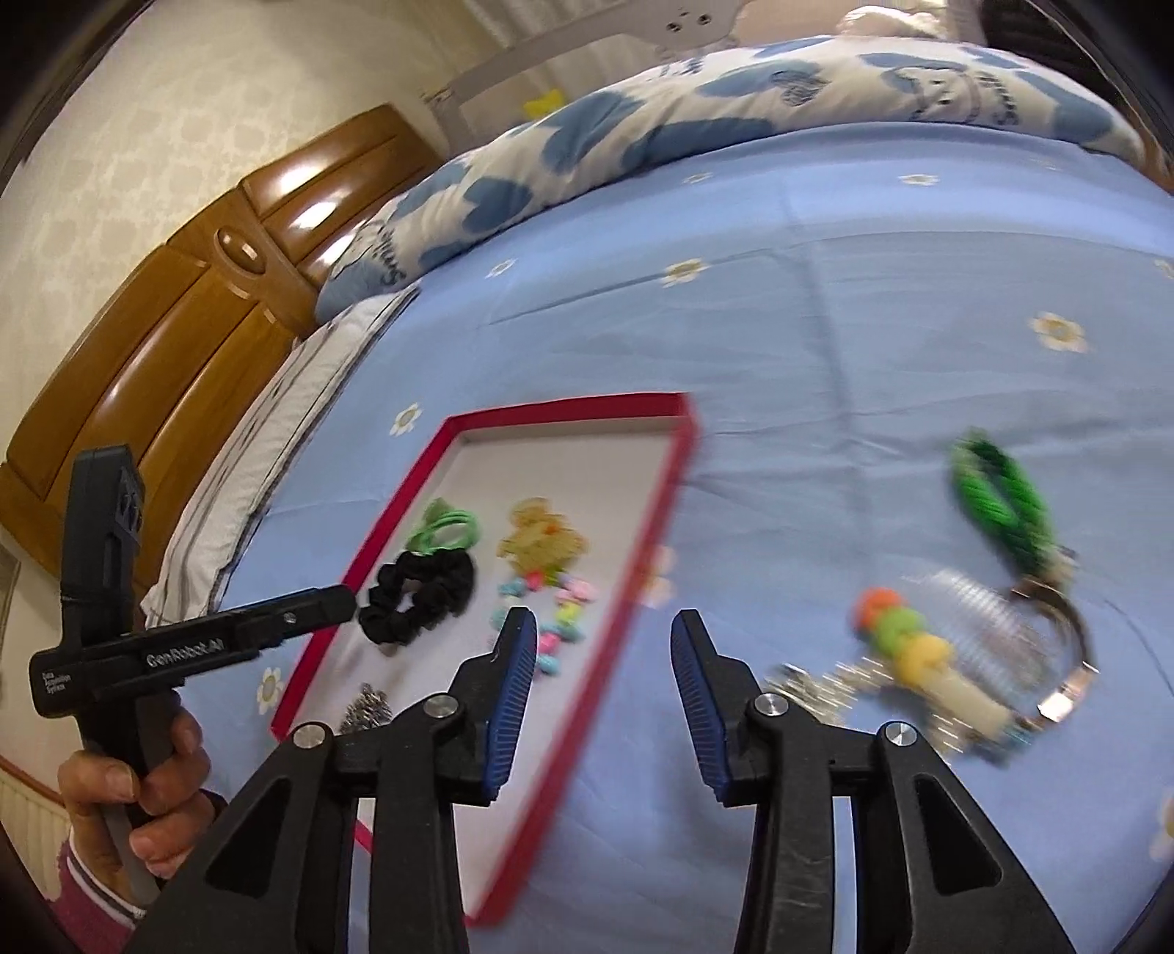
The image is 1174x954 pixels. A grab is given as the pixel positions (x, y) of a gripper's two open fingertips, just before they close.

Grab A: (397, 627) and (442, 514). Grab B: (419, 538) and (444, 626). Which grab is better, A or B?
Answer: B

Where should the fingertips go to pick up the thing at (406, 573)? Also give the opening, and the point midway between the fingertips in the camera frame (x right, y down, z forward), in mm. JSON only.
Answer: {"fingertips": [[435, 630], [477, 508]], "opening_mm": 89, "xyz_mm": [-88, 38, 272]}

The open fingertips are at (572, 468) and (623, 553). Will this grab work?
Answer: No

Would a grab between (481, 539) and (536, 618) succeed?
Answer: No

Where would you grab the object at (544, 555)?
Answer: [[484, 583], [602, 506]]

